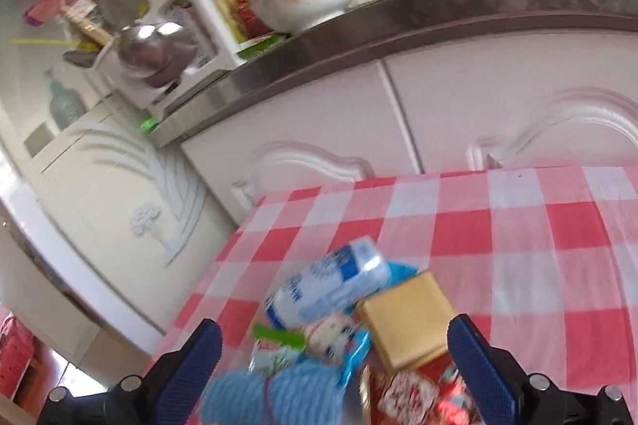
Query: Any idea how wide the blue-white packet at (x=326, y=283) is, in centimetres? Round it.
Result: roughly 4 centimetres
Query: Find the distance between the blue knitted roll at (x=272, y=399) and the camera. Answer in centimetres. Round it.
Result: roughly 16 centimetres
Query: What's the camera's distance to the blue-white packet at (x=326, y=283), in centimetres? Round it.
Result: roughly 21 centimetres
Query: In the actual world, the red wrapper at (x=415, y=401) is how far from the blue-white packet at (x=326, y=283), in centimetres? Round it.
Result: roughly 10 centimetres
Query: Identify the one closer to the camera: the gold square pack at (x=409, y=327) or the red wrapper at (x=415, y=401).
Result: the red wrapper
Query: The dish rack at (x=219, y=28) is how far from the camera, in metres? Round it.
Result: roughly 0.28 metres
